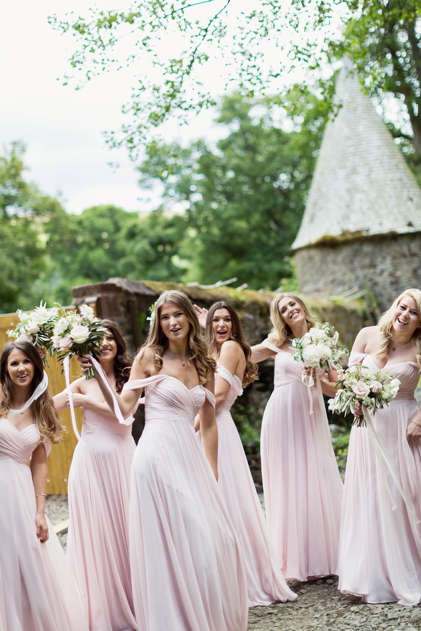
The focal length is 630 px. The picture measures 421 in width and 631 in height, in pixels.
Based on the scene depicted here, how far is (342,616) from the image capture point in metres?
4.31

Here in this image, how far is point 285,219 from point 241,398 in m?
25.9

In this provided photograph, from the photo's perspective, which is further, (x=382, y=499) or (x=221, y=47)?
(x=221, y=47)

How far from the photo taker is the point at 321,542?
5.15 m

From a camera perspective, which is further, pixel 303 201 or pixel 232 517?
pixel 303 201

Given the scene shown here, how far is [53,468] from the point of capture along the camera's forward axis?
8196mm

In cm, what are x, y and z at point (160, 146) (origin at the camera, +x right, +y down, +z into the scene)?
(-292, -986, 3617)

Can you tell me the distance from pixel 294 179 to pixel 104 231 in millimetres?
14625

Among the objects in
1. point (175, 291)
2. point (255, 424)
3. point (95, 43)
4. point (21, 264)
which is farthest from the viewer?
point (21, 264)

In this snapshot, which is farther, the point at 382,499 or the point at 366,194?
the point at 366,194

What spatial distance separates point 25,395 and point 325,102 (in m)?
6.12

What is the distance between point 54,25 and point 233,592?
243 inches

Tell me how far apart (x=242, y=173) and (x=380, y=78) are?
2691cm

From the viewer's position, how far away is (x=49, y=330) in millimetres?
3886

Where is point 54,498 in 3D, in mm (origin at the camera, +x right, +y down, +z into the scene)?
(-2054, 2417, 8311)

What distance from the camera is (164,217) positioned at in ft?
130

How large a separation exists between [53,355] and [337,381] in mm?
2325

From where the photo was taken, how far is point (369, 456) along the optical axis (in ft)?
15.6

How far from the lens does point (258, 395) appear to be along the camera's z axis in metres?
9.92

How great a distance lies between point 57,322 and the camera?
366 cm

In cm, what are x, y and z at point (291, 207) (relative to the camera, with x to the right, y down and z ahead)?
(450, -600, 3480)

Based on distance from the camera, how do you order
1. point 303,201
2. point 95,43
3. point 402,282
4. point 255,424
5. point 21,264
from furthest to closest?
1. point 303,201
2. point 21,264
3. point 402,282
4. point 255,424
5. point 95,43

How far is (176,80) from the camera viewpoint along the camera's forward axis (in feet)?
23.6
